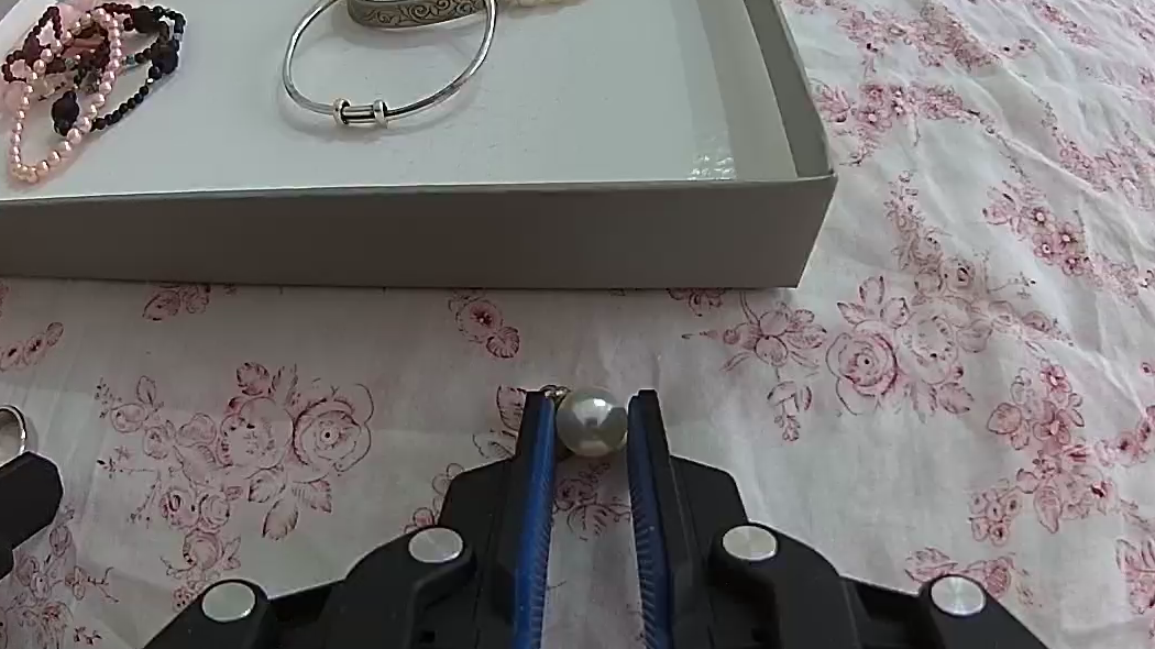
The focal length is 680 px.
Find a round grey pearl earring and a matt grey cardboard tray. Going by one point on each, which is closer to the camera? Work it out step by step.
Round grey pearl earring: at (590, 416), depth ≈ 11.7 cm
Matt grey cardboard tray: at (638, 133), depth ≈ 18.0 cm
Depths: 11.7 < 18.0
Closer to the camera: round grey pearl earring
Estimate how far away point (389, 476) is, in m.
0.121
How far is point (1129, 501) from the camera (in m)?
0.110
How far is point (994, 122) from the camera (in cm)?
19.0
